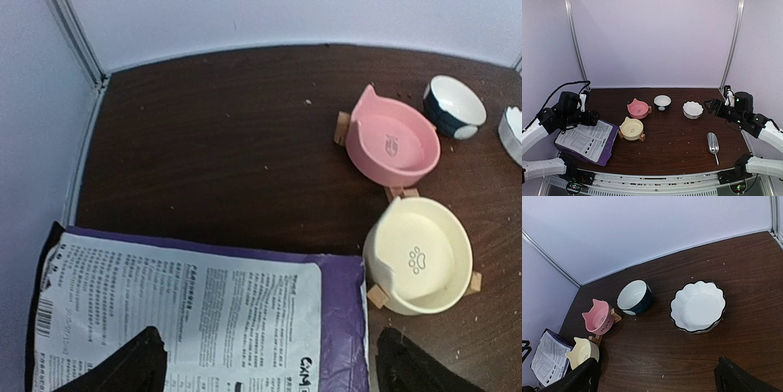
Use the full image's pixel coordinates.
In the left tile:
How far to go forward till I'm level with the empty pink cat-ear bowl at (391, 148), in centimetres? Digits only.
=> 28.0
Right or left: which way to slide the gripper toward the empty pink cat-ear bowl at (391, 148)?
=> right
Measure how far the cream paw-print bowl at (420, 257) is from the gripper's fingertips. I need it in centimetres. Digits only.
=> 25.1
